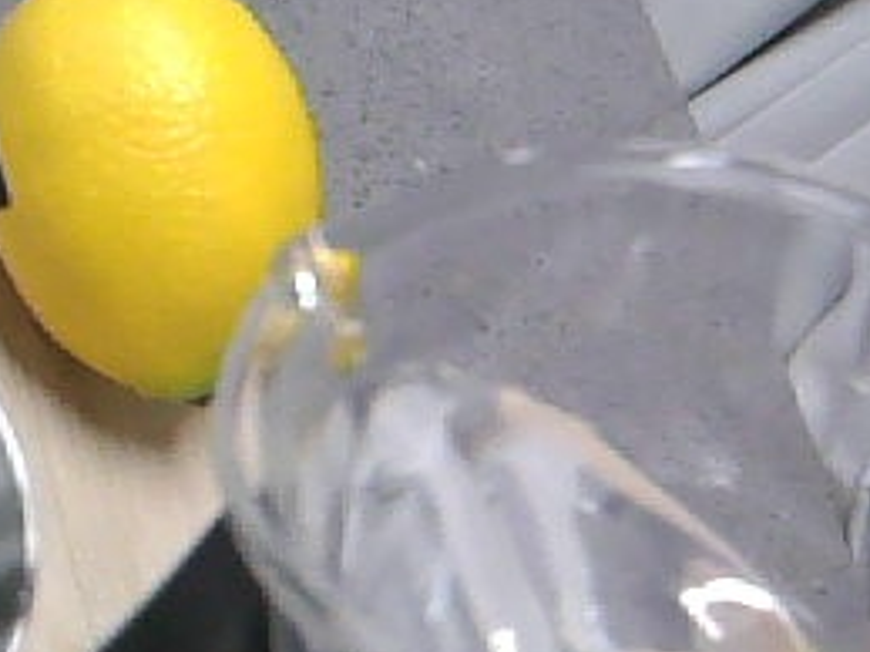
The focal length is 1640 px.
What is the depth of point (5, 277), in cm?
33.2
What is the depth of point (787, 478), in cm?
11.9
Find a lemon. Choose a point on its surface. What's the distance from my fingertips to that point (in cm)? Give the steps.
Where the fingertips would meet: pixel (656, 602), depth ≈ 11.7 cm
Lemon: pixel (146, 105), depth ≈ 30.4 cm
Forward = object depth − fingertip depth = 30.4 − 11.7 = 18.7 cm
Right of the fingertips ≈ -9.3 cm
Down from the fingertips ≈ -4.1 cm
Distance = √(forward² + right² + down²) = √(18.7² + (-9.3)² + (-4.1)²) = 21.3 cm
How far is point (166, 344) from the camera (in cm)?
30.8
